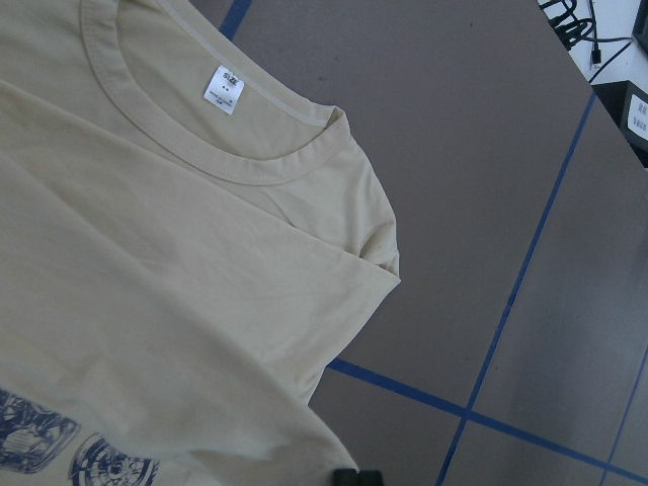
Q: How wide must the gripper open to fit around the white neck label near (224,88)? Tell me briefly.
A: Roughly 0.8 inches.
